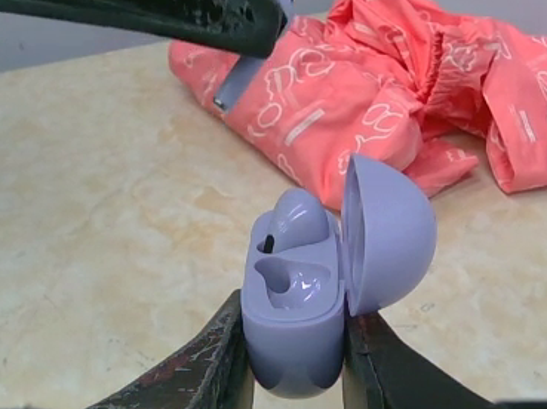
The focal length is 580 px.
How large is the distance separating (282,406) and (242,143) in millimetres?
281

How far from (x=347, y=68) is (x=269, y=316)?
402 mm

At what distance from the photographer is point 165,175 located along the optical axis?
1.628 ft

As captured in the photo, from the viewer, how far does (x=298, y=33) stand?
0.521 meters

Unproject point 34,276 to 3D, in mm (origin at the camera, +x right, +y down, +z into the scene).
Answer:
(-159, 49, 399)

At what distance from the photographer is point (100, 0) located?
12.9cm

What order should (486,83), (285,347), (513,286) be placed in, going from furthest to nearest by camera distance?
(486,83) → (513,286) → (285,347)

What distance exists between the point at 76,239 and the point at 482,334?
0.947 ft

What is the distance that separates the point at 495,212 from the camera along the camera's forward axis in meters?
0.456

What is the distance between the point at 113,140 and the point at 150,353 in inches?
10.03

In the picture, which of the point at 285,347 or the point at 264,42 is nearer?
the point at 285,347

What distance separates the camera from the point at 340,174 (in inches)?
17.03

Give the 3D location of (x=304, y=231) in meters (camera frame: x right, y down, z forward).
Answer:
(0.007, 0.006, 0.127)

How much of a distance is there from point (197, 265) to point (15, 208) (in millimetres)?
159

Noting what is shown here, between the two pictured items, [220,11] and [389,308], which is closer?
[220,11]

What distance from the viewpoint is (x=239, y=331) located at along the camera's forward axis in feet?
0.391

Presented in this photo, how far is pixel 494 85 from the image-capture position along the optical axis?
0.477 m

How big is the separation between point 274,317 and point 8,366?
28.6cm

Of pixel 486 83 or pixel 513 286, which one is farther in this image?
pixel 486 83

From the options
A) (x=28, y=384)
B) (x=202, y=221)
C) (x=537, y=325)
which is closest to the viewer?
(x=28, y=384)

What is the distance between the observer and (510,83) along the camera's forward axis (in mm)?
480

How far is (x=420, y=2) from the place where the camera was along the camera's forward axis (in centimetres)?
55.7

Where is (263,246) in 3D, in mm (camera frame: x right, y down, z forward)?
(-2, 9, 130)
